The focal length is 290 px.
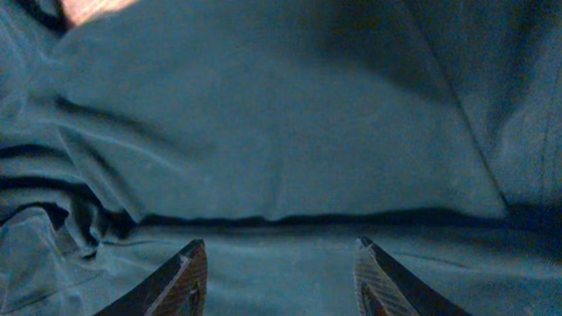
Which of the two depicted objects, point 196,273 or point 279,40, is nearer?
point 196,273

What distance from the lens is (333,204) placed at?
0.661 feet

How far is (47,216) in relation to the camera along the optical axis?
294 millimetres

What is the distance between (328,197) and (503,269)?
11.5 centimetres

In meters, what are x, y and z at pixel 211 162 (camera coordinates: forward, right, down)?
(0.225, -0.053, 0.005)

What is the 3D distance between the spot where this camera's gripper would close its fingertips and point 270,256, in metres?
0.14

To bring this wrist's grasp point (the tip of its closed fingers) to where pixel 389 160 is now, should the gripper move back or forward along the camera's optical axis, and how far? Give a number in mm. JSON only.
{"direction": "forward", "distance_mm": 89}

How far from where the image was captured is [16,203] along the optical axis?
0.30m

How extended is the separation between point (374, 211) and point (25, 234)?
0.38m

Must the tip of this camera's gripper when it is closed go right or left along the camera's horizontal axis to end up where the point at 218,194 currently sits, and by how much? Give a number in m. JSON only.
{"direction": "left", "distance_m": 0.048}

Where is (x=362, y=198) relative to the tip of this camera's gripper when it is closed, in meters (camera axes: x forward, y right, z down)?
(0.099, 0.057, -0.006)

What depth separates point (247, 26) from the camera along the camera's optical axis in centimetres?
19.4

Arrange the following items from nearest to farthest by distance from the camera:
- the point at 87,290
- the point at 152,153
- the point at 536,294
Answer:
the point at 536,294 → the point at 152,153 → the point at 87,290

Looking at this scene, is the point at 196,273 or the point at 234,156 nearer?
the point at 196,273

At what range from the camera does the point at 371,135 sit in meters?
0.18

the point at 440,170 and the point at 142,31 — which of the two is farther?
the point at 142,31

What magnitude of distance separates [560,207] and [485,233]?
0.130 feet

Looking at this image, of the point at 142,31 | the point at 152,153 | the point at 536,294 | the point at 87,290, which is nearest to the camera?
the point at 536,294

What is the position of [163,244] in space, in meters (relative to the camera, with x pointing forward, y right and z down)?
(0.259, -0.105, 0.080)

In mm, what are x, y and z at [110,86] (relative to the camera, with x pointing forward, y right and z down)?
(240, -143, -60)

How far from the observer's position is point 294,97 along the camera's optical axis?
194mm

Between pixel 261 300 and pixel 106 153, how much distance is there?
19.0 centimetres

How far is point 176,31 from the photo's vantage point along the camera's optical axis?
0.689 ft

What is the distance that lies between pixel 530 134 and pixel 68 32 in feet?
1.10

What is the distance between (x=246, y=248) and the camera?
232mm

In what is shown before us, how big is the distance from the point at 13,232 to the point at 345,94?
1.285ft

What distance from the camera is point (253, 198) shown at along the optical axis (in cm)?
22.0
